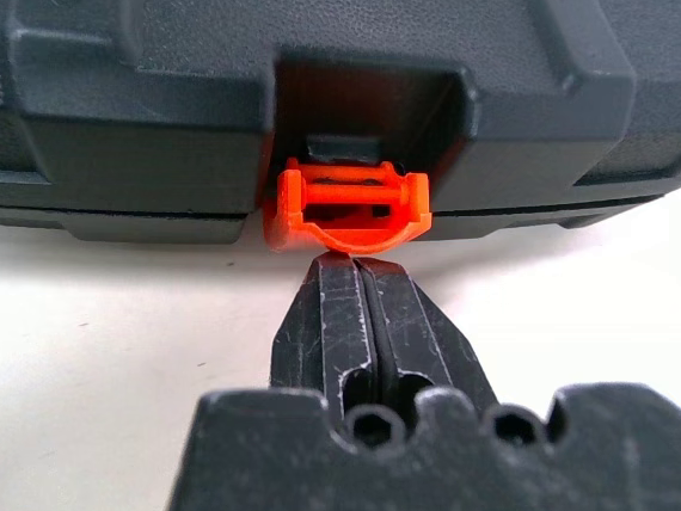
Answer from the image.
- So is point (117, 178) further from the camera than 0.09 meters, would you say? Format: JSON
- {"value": false}
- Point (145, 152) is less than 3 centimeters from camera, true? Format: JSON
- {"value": false}
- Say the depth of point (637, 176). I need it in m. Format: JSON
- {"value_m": 0.092}
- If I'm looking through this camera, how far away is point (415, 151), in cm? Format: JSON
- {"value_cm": 8.3}
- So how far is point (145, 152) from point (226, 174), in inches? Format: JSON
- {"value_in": 0.5}
